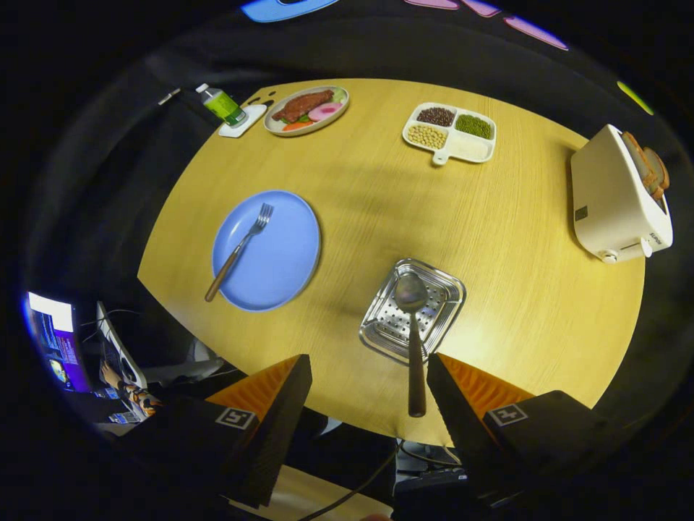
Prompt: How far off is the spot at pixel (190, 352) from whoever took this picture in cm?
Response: Approx. 131.1 centimeters

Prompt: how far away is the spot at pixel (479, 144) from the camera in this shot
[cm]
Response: Approx. 30.8 centimeters

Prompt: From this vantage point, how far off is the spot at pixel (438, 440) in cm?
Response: Approx. 23.1 centimeters

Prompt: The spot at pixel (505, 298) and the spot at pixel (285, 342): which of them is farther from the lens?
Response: The spot at pixel (285, 342)

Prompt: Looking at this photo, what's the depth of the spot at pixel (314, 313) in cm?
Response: Approx. 32.4 centimeters

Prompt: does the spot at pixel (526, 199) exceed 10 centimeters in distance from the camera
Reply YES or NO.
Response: YES

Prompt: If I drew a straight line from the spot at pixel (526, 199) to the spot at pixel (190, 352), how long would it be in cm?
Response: Approx. 195.9 centimeters

